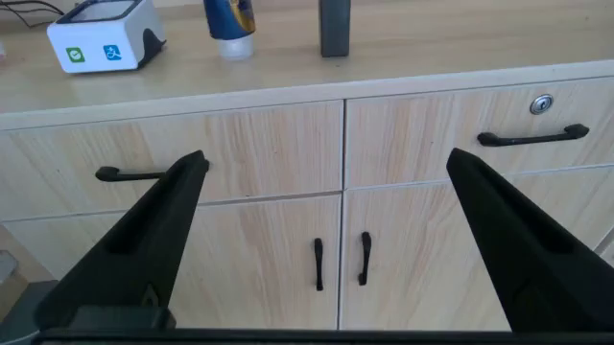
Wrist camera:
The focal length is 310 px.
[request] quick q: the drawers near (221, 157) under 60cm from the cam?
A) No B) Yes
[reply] B
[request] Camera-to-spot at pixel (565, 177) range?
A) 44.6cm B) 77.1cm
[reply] A
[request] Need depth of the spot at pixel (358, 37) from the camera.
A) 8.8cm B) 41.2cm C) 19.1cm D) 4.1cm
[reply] B
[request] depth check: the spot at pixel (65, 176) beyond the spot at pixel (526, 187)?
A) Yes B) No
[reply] B
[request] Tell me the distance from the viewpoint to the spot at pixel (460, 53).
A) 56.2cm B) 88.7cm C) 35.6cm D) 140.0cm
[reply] C
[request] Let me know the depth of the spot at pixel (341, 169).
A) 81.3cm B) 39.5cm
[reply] B
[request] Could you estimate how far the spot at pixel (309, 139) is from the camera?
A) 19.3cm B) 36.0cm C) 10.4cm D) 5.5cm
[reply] B
